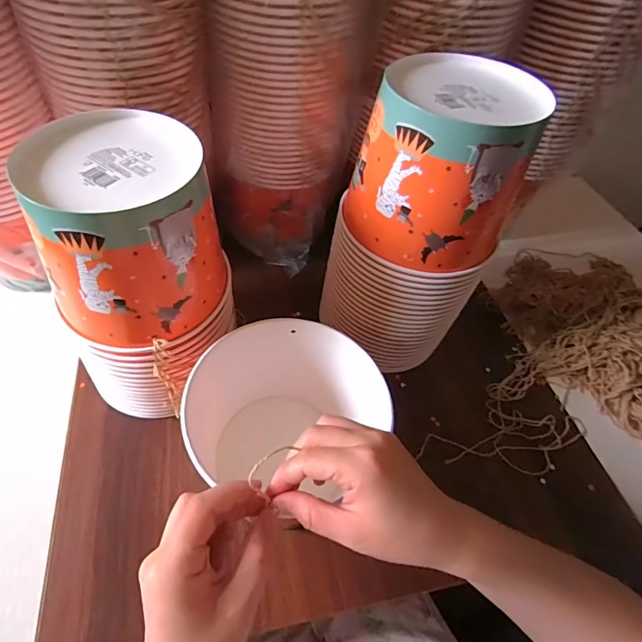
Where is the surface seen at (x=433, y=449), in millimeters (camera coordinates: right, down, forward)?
(121, 138, 472)

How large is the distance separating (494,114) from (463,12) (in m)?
0.150

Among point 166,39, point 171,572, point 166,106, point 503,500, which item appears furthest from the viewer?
point 503,500

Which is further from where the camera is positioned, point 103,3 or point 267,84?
point 267,84

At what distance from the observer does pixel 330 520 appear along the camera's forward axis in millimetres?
249

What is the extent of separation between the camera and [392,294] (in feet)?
1.540

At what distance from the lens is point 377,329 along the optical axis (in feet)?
1.661

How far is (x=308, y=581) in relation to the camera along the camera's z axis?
38.0cm

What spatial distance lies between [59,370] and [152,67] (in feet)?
1.284

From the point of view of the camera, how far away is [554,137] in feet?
1.729

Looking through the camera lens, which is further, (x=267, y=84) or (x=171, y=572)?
(x=267, y=84)

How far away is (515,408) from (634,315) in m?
0.207

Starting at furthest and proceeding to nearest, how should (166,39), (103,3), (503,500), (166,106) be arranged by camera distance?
(503,500) > (166,106) > (166,39) > (103,3)

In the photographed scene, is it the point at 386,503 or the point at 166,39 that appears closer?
the point at 386,503

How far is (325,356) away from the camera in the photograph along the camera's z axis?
1.311ft

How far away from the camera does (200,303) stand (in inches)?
13.59

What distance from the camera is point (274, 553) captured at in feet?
1.258

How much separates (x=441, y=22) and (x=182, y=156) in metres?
0.290

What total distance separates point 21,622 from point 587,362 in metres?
0.632

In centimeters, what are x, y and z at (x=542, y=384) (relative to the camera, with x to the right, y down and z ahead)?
(27.1, 7.5, 53.9)

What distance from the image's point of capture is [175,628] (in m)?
0.212

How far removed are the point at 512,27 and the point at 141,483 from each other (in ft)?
1.977

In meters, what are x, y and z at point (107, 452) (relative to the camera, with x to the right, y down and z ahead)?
(-0.224, 0.135, 0.416)
